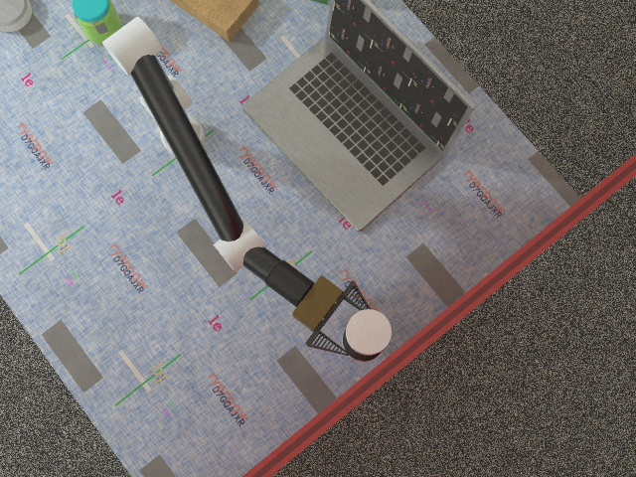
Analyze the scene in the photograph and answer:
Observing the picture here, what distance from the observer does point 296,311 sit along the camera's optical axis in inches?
49.71

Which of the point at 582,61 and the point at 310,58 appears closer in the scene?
the point at 310,58

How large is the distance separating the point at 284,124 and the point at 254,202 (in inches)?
6.28

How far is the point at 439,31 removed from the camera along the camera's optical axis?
2446 mm

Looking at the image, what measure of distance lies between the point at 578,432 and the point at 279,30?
138.9 cm

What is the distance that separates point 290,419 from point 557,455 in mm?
1088

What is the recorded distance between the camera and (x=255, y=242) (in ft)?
4.208

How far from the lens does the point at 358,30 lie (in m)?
1.420

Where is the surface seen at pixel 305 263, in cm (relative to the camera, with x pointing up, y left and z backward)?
(-4.7, 2.3, -145.4)

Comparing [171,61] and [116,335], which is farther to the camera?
[171,61]

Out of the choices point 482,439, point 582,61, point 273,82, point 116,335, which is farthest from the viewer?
point 582,61

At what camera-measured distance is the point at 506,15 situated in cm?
245.7

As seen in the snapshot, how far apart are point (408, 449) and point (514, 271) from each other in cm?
135.7

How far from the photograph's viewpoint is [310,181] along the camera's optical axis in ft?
4.853

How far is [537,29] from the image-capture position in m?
2.447

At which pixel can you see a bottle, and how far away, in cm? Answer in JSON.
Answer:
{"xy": [367, 335], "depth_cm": 119.0}

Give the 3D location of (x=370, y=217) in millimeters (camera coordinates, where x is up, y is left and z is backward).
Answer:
(40, -97, -1461)

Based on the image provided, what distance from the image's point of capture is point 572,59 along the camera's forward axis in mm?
2425
